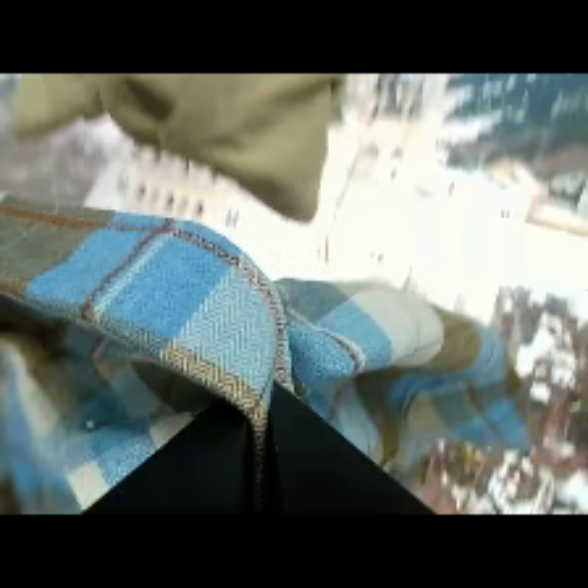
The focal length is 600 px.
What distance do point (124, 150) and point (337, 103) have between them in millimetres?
235

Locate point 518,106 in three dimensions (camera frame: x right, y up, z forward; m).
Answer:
(0.258, 0.215, 0.591)

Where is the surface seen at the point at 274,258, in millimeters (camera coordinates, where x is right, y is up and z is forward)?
(19, 68, 606)

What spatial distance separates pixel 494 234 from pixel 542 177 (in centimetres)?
7.1

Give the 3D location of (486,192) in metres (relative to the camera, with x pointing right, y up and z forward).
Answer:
(0.224, 0.128, 0.581)

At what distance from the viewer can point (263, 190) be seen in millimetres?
595

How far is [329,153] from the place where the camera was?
0.62 m

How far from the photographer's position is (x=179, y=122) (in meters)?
0.54

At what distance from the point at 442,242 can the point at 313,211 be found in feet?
0.42

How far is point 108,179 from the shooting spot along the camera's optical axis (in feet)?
2.16

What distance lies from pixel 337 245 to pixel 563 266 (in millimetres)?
207

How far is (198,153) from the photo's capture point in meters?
0.56

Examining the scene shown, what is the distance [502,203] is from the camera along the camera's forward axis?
576 millimetres

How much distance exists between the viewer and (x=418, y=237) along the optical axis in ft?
1.92

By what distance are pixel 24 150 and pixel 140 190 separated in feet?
0.50

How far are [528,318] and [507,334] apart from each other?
24mm

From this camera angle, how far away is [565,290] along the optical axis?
21.56 inches

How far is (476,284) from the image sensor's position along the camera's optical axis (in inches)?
22.22
